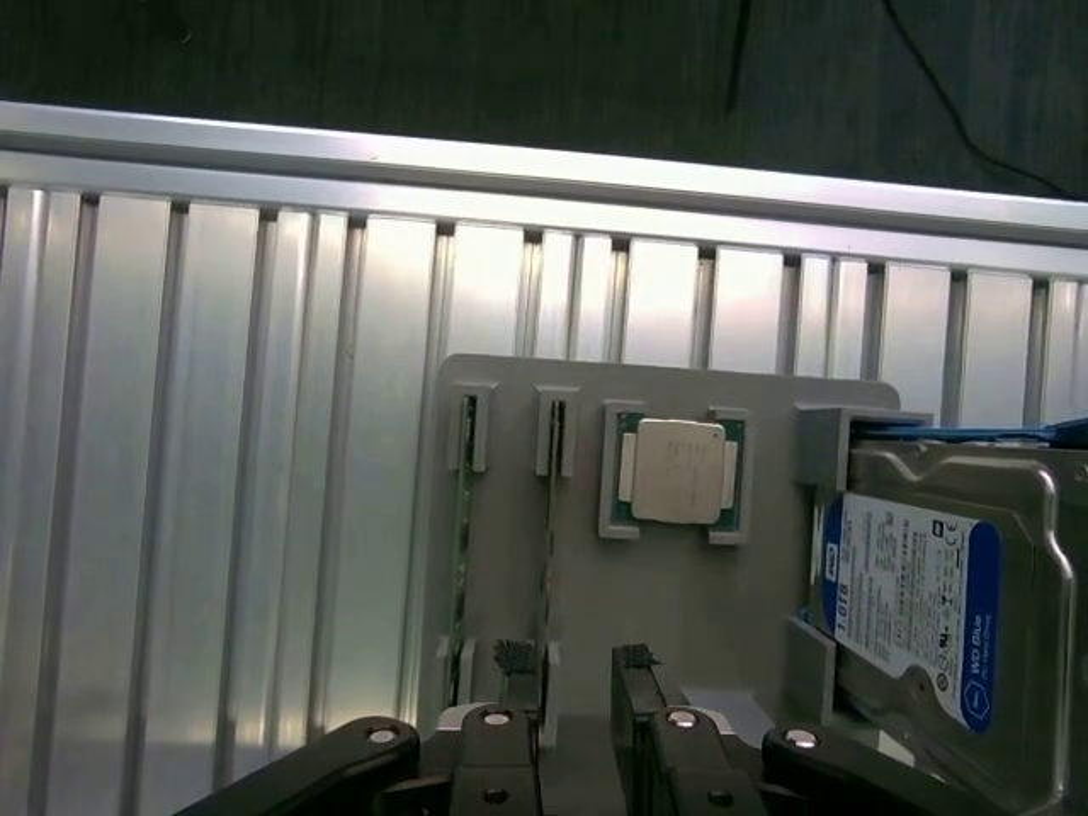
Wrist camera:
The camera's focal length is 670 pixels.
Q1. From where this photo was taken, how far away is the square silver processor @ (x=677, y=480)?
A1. About 28.2cm.

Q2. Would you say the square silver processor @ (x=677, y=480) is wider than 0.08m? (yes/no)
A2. No.

